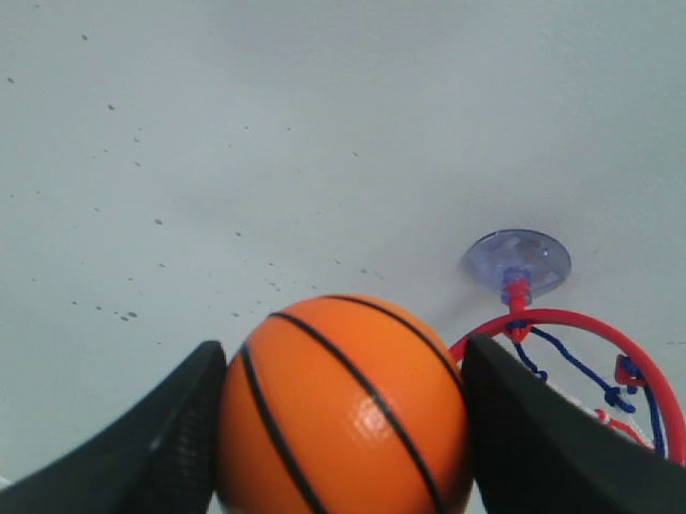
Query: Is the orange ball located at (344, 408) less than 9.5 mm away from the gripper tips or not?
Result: nope
